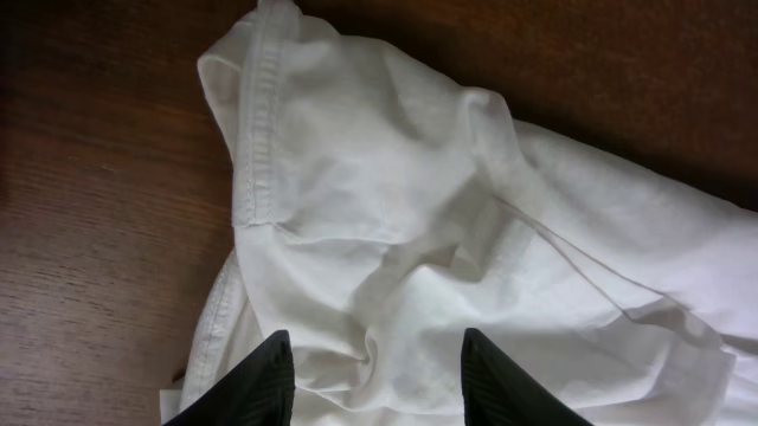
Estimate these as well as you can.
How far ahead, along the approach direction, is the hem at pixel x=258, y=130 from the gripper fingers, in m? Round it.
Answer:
approximately 0.06 m
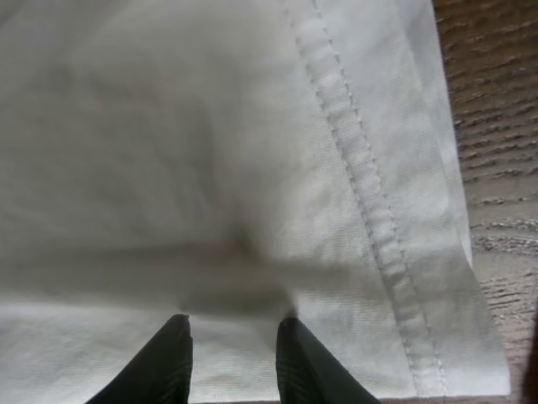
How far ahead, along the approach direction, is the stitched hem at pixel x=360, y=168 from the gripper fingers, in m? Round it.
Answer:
approximately 0.01 m
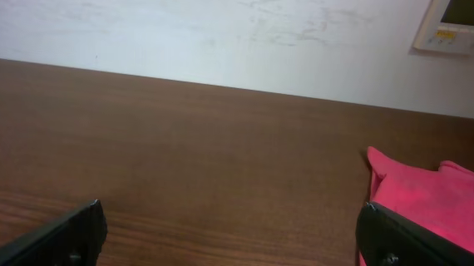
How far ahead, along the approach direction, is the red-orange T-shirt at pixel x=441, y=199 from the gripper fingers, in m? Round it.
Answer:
approximately 0.21 m
